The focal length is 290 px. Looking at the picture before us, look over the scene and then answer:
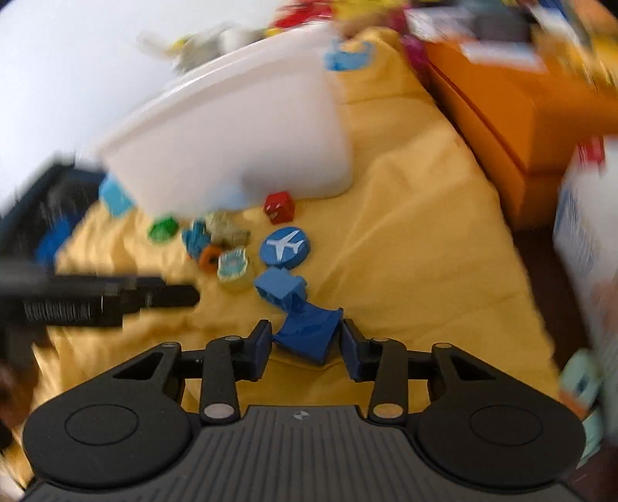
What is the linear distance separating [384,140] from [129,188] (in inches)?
10.94

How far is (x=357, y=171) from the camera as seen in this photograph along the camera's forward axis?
25.4 cm

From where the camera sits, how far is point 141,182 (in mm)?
258

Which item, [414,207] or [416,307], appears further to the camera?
[414,207]

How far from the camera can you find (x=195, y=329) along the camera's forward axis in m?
0.195

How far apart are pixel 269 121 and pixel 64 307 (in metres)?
0.180

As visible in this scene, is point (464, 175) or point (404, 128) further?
point (404, 128)

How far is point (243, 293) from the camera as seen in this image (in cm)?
20.8

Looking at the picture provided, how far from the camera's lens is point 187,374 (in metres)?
0.085

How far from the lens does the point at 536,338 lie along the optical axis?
0.110 metres

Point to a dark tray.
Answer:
[42, 216]

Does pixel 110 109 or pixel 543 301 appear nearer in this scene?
pixel 543 301

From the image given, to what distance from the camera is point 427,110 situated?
0.947 feet

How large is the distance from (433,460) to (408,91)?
0.383 m

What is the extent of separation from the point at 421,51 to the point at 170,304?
0.454m

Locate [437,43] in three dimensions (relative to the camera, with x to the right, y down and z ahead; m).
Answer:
(0.158, -0.261, 0.246)

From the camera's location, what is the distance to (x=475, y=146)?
0.226 metres

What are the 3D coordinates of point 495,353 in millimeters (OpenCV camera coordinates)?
(96, 47, 117)
